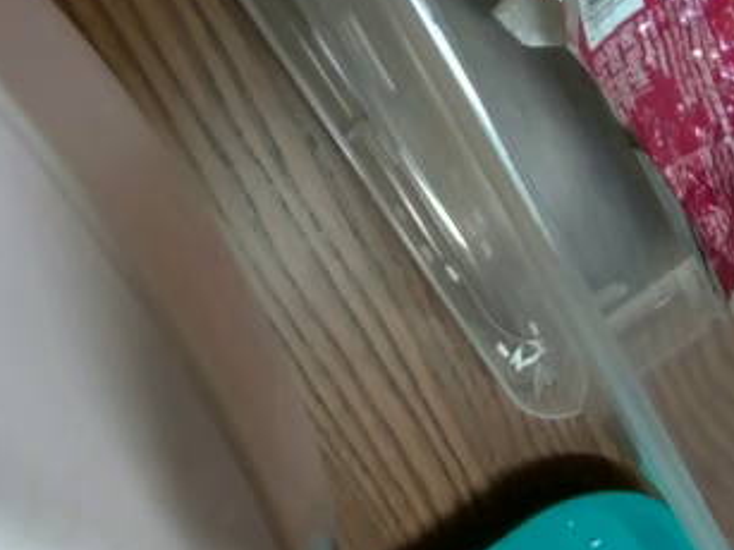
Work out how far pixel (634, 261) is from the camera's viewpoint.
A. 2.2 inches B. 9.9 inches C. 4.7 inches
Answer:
B
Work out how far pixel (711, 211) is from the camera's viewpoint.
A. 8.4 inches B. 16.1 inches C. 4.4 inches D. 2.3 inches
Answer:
A
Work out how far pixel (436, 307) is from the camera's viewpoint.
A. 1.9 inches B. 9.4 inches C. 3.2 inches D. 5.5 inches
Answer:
B
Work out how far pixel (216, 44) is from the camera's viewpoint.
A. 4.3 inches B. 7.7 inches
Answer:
B
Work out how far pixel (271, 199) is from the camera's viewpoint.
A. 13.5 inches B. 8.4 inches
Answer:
B
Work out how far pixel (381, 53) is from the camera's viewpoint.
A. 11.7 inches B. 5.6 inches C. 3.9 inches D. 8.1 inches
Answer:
D
